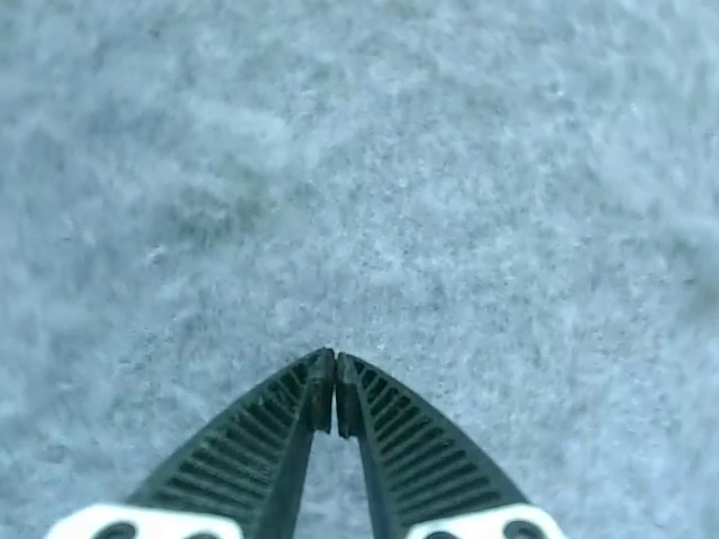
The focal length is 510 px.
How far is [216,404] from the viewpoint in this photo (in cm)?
13.5

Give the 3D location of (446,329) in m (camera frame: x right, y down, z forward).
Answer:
(0.020, 0.016, 0.136)

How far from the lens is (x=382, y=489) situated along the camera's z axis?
84 mm

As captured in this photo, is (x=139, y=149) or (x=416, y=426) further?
(x=139, y=149)

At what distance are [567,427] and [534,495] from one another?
0.063 ft

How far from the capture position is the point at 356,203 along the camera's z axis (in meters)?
0.142

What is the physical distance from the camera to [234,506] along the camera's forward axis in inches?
3.12

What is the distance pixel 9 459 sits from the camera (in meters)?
0.135

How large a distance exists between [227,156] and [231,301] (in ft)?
0.137

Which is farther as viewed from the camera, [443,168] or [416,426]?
[443,168]

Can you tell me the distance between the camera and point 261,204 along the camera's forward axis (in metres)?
0.143

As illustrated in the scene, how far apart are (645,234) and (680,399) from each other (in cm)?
4.4

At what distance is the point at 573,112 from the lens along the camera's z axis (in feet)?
0.469

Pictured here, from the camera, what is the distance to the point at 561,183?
14.0 cm

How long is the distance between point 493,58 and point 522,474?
11.4 cm

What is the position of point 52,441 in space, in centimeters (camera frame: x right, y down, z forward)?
(-8.5, 4.6, 13.5)

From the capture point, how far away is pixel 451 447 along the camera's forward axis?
9.3cm

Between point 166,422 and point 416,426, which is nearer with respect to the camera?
point 416,426

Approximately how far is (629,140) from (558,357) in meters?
0.063

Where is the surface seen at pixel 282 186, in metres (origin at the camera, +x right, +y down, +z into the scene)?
(-0.026, -0.024, 0.144)

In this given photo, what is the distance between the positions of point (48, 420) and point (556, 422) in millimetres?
134
